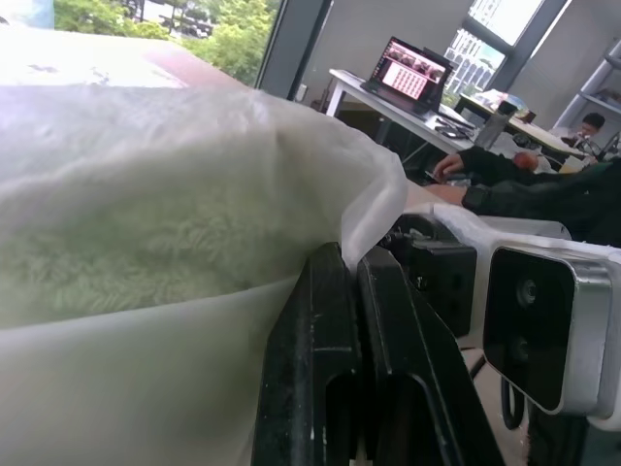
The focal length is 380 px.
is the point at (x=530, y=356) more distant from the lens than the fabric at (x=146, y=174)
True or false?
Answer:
True
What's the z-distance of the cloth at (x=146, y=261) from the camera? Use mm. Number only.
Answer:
78
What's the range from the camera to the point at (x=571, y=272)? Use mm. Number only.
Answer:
95
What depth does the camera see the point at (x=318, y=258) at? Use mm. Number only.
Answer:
77
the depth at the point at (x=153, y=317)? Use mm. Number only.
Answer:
72
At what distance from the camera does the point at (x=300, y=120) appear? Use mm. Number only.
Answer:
91
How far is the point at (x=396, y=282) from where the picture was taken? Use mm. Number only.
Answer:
72
